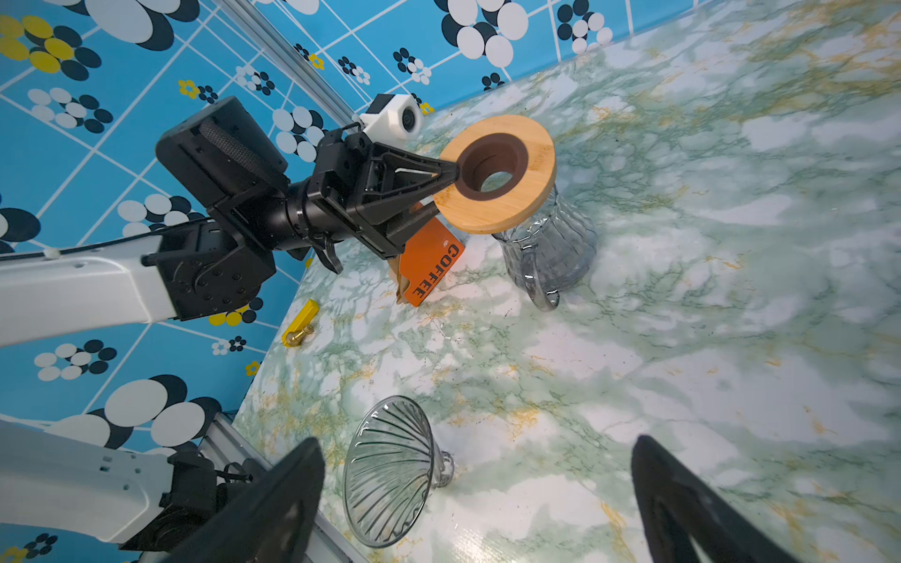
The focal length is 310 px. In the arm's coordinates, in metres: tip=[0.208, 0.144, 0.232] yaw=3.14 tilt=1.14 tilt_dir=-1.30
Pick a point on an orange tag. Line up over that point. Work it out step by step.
Orange tag: at (428, 272)
Spot straight below the gripper: (614, 480)
Error right in the picture ≈ -0.185 m
Error up in the picture ≈ 0.240 m
Picture right, in the arm's axes = (cos(yaw), sin(yaw)) = (cos(3.14), sin(3.14)) = (-1.000, 0.002)
Picture up, in the arm's axes = (-sin(yaw), cos(yaw)) = (-0.002, -1.000)
Move = error right × picture right + error up × picture up = -0.185 × (-1.000, 0.002) + 0.240 × (-0.002, -1.000) = (0.185, -0.240) m
New position = tip + move = (0.208, 0.144) + (0.185, -0.240) = (0.393, -0.096) m
Length of the move = √(0.185² + (-0.240)²) = 0.303 m
Lined up already (within 0.02 m)? 0.303 ≥ 0.02, so no
